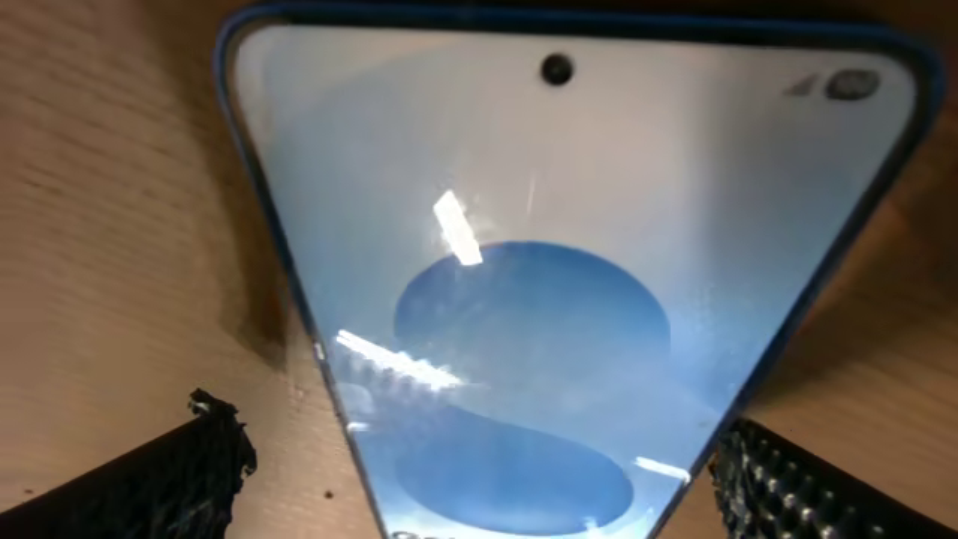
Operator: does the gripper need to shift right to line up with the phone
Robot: Yes
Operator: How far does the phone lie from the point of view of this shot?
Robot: About 6.1 cm
